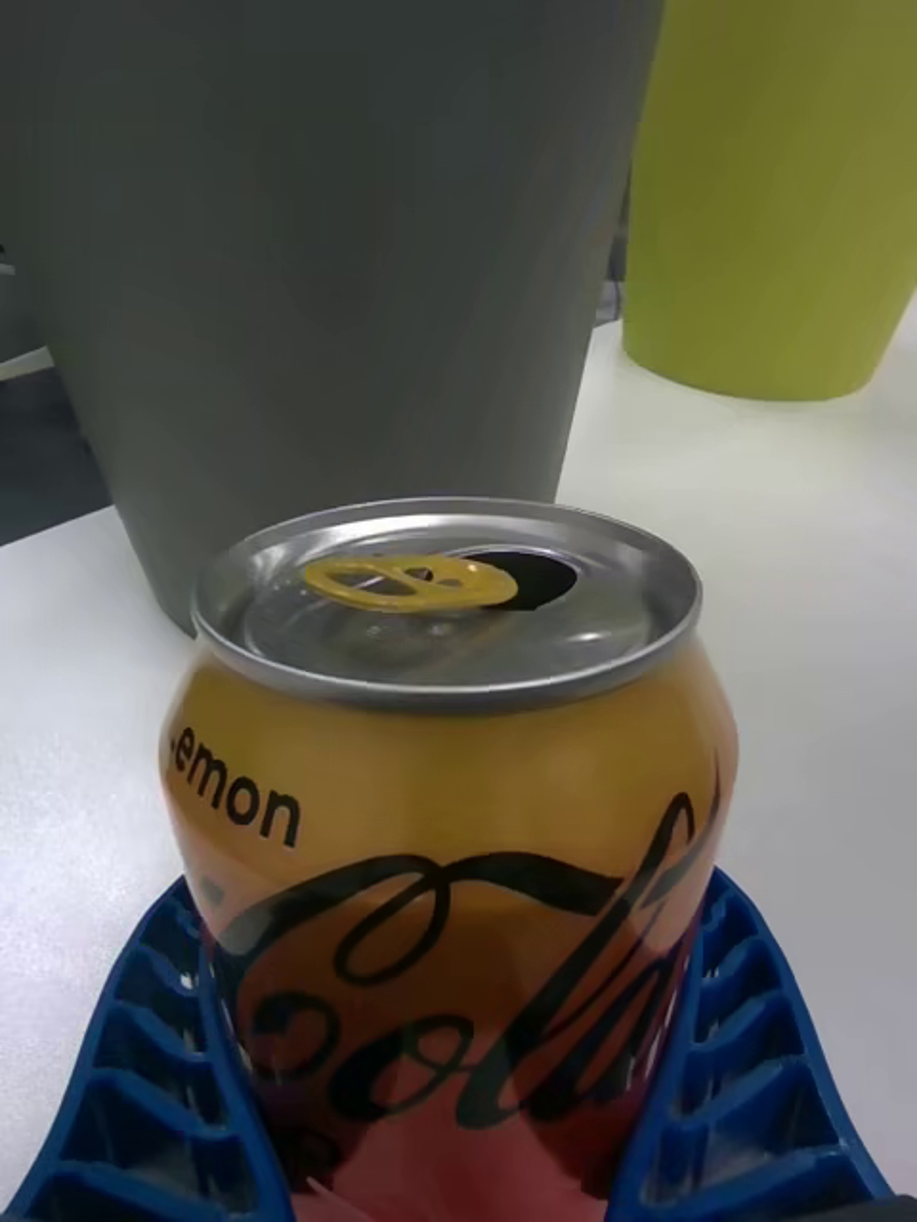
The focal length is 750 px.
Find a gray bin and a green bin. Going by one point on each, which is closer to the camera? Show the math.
Gray bin: pixel (323, 287), depth ≈ 16.8 cm
Green bin: pixel (776, 210), depth ≈ 36.4 cm
Depths: 16.8 < 36.4
Answer: gray bin
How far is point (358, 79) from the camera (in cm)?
14.0
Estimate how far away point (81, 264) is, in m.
0.171
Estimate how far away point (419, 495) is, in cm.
21.4
